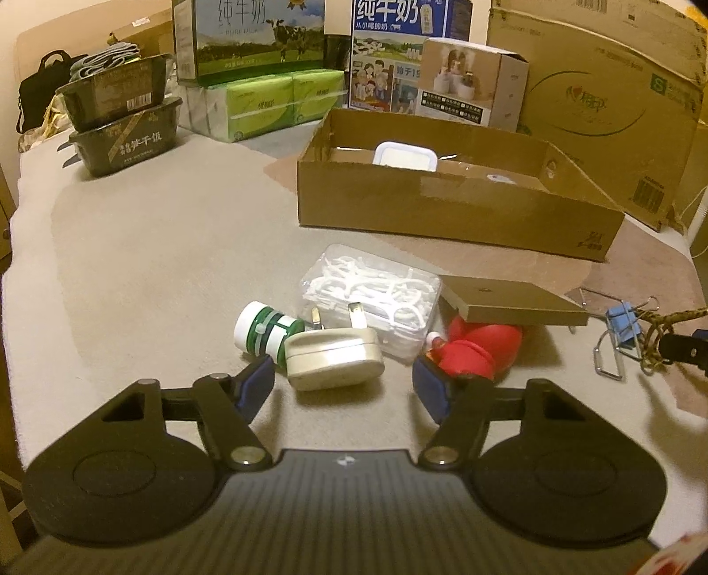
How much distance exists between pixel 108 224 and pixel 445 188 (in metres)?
0.346

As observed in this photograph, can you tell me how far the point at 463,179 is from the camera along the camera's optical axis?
24.4 centimetres

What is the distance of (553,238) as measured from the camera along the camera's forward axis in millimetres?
271

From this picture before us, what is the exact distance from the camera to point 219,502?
0.147 ft

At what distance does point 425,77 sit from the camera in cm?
42.4

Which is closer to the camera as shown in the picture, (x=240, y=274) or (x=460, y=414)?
(x=460, y=414)

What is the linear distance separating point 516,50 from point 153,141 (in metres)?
0.611

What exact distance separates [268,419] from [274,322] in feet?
0.174

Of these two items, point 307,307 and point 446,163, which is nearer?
point 307,307

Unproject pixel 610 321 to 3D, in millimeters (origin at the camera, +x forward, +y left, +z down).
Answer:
(215, -230, 36)

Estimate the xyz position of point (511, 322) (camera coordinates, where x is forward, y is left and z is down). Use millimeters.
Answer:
(162, -91, 23)

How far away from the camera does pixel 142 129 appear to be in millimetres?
397

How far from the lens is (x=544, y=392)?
79mm

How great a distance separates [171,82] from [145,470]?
652mm

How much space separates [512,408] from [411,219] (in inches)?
8.38

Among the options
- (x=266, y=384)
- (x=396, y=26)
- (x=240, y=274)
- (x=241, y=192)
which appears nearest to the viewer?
(x=266, y=384)

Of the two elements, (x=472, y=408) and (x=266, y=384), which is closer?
(x=472, y=408)

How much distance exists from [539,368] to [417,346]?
9.1cm

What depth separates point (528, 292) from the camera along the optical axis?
0.654 ft

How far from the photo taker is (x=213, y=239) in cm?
27.5

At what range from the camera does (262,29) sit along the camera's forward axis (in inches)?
16.87

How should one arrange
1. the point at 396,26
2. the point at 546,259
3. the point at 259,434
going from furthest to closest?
the point at 396,26 → the point at 546,259 → the point at 259,434

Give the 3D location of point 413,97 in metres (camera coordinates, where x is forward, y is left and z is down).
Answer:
(0.530, -0.126, -0.337)
